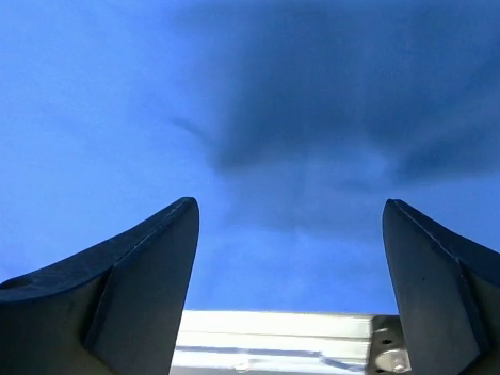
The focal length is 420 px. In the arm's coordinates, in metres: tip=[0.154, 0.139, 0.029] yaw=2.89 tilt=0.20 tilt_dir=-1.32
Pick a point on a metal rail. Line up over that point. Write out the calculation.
Metal rail: at (283, 342)
Spot straight below the gripper: (288, 160)
Gap right in the picture ≈ -0.003 m
Gap up in the picture ≈ -0.150 m
Picture right, in the arm's axes = (cos(yaw), sin(yaw)) = (cos(2.89), sin(2.89)) = (-0.969, 0.249)
Picture up, in the arm's axes = (-sin(yaw), cos(yaw)) = (-0.249, -0.969)
Move = gap right × picture right + gap up × picture up = -0.003 × (-0.969, 0.249) + (-0.150) × (-0.249, -0.969) = (0.040, 0.145) m
Target = tip + move = (0.154, 0.139) + (0.040, 0.145) = (0.194, 0.284) m
Length of the move = √(0.040² + 0.145²) = 0.150 m
Lined up before the move (within 0.02 m)? 0.150 ≥ 0.02, so no
